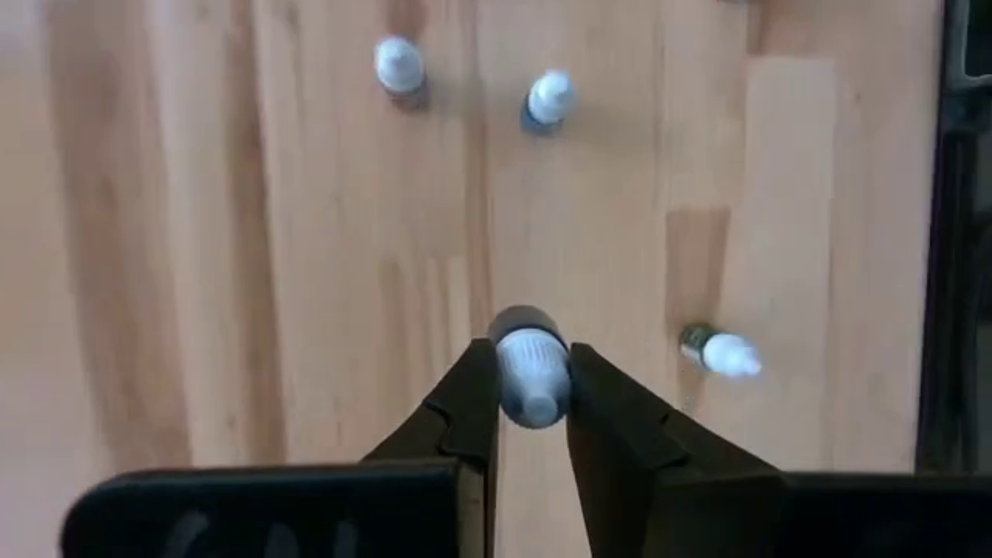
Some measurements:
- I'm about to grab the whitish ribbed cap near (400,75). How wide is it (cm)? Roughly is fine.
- 2cm
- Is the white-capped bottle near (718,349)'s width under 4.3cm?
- Yes
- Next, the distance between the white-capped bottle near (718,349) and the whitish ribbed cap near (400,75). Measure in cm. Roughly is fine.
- 16cm
